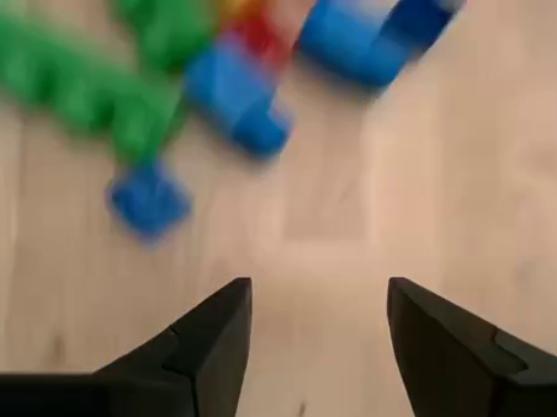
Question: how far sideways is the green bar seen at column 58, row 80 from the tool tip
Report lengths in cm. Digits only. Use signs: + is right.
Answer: -12.2

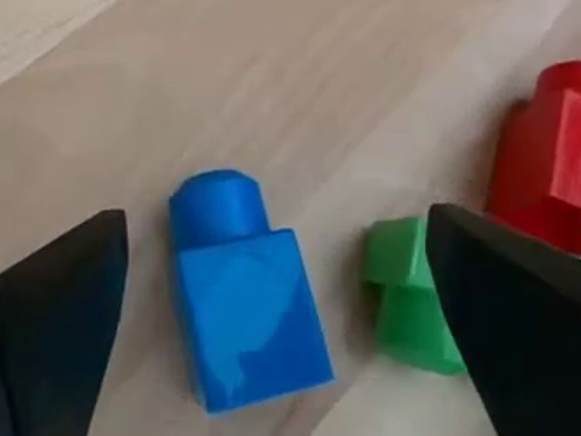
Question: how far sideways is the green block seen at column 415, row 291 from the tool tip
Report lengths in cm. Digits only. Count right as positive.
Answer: 4.4

